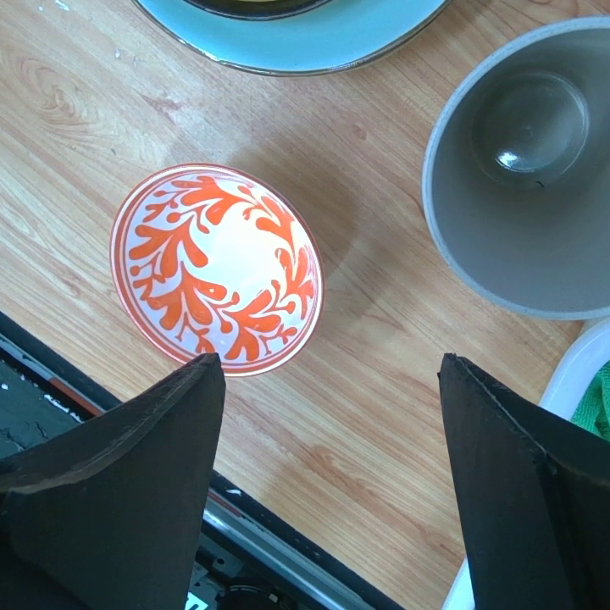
Query: Does the beige cup at (589, 151) lie closer than 40 centimetres to the tips of the claw? Yes or no?
Result: Yes
